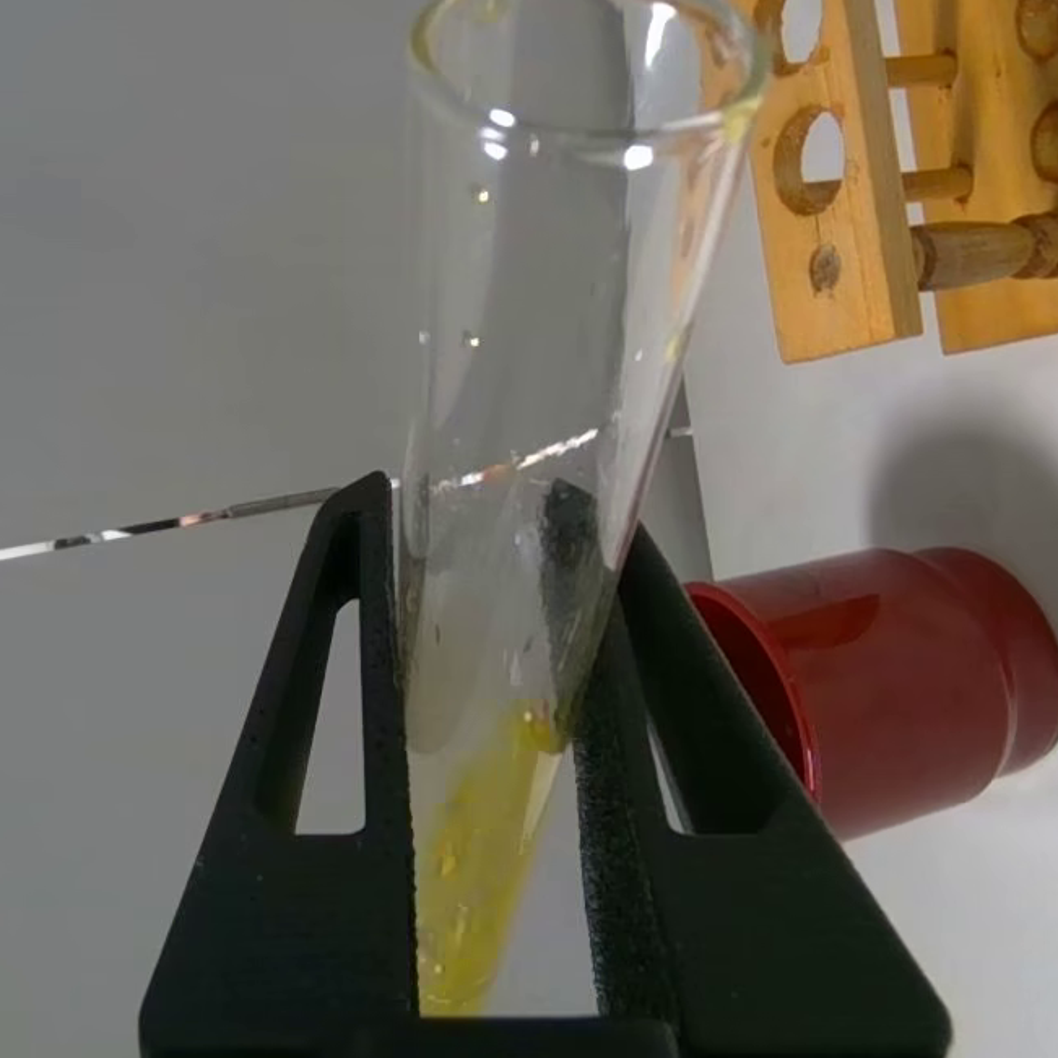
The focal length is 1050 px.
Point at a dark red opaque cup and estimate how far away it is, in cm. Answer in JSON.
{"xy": [888, 647], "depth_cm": 27.4}
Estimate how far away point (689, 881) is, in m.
0.076
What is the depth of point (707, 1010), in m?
0.066
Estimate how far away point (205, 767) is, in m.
0.407
